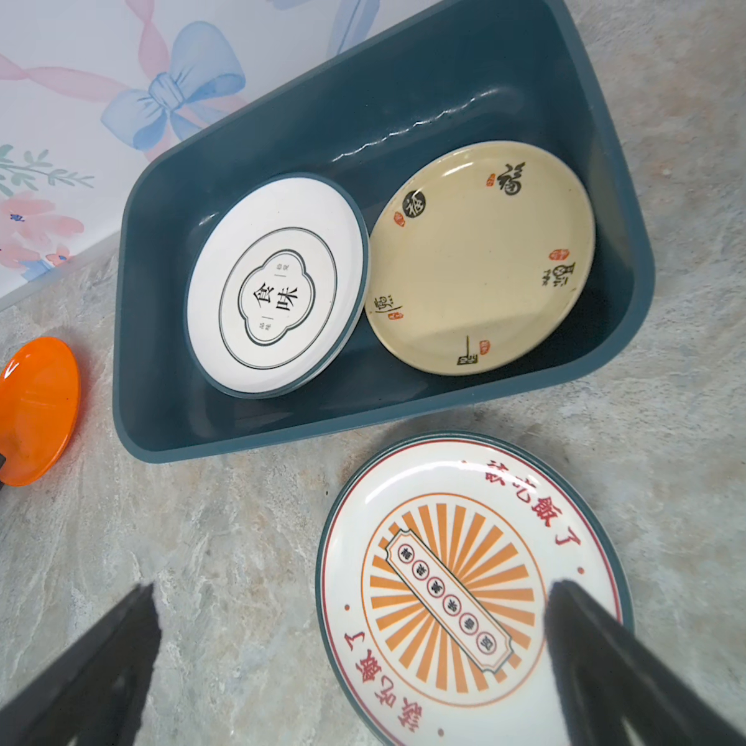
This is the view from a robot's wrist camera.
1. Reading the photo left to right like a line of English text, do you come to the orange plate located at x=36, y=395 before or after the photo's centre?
before
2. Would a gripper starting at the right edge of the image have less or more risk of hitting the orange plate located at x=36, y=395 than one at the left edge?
less
